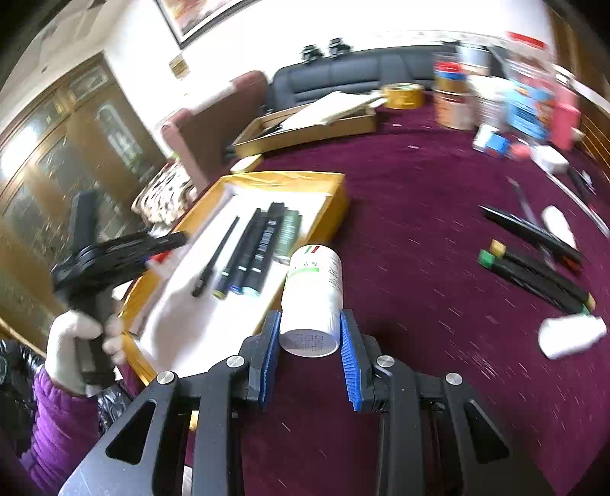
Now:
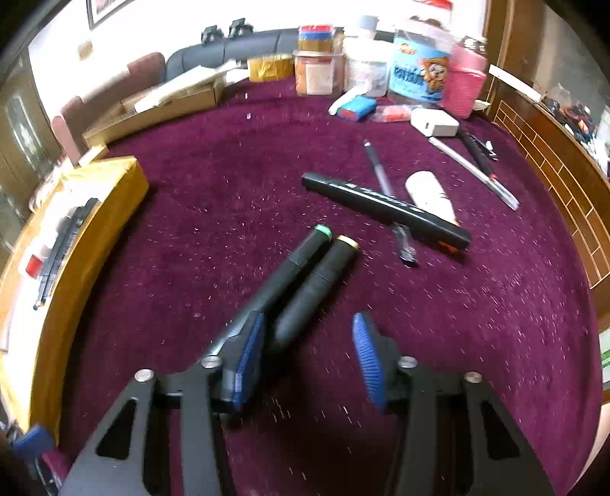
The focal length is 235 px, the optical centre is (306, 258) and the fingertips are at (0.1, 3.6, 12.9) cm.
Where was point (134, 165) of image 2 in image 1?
[342, 178]
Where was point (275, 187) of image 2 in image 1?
[459, 213]
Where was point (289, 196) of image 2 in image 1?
[472, 221]
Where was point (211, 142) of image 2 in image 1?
[390, 166]
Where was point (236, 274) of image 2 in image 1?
[454, 277]
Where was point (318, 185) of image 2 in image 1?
[493, 215]
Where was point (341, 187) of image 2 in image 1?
[510, 218]
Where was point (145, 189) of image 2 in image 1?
[348, 202]
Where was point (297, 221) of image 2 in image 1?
[484, 241]
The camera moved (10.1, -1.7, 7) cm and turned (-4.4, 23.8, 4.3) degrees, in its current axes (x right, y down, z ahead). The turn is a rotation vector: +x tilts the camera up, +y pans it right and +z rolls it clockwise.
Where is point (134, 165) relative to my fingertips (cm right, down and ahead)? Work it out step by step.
Match in image 1: (342, 178)
Lens distortion: too large to triangulate
Depth ≈ 18.3 cm
Right of the camera ≈ -18.1 cm
Down from the camera ≈ -9.8 cm
Offset = (right, down, depth) − fingertips = (-18.1, -9.8, 18.3) − (0.1, 3.6, 12.9) = (-18.2, -13.4, 5.4) cm
If I closed now, would that point be between the fingertips? no
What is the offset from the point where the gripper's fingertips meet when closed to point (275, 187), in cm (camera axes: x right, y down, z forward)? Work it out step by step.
Match in image 1: (459, 213)
Lens distortion: too large to triangulate
Depth ≈ 20.8 cm
Right of the camera ≈ -2.9 cm
Down from the camera ≈ -6.5 cm
Offset = (right, down, depth) − fingertips = (-2.9, -6.5, 20.8) − (0.1, 3.6, 12.9) = (-3.0, -10.1, 7.9) cm
If I closed now, would that point be between the fingertips? no
